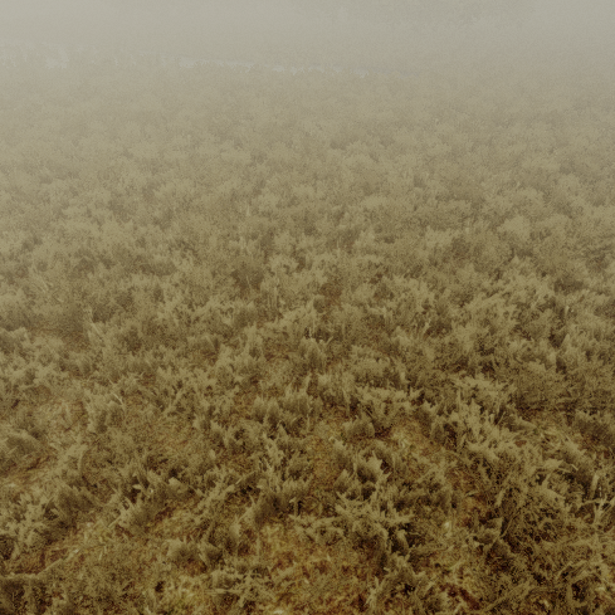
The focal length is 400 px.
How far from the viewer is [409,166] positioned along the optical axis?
28.2ft

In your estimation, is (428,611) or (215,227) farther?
(215,227)

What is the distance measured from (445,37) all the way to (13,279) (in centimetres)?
3456

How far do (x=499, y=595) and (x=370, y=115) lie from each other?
37.6 ft

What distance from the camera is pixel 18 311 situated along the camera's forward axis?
4943 mm

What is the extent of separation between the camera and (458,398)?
359cm

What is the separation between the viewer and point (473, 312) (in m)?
4.80

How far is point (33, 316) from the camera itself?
16.7ft

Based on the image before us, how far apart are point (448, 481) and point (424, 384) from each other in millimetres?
924

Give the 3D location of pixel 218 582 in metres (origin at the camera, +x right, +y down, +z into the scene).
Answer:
(-0.60, 1.86, 2.80)

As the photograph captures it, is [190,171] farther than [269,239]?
Yes

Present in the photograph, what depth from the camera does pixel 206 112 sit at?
11.9m

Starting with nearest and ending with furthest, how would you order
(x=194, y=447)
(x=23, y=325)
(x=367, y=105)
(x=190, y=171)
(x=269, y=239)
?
1. (x=194, y=447)
2. (x=23, y=325)
3. (x=269, y=239)
4. (x=190, y=171)
5. (x=367, y=105)

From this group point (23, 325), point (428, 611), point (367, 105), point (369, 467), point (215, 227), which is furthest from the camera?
point (367, 105)

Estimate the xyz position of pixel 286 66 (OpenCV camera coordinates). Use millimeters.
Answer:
(-1116, -12598, 20499)

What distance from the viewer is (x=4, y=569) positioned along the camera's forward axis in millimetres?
3058

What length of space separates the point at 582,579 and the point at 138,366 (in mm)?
4297

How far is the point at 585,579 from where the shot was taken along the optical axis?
3.07 metres

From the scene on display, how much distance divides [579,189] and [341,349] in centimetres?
651

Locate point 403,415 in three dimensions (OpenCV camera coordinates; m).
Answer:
(0.98, 1.10, 4.16)

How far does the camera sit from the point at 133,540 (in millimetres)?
3195

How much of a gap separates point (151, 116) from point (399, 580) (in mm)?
12889

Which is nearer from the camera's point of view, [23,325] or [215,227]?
[23,325]
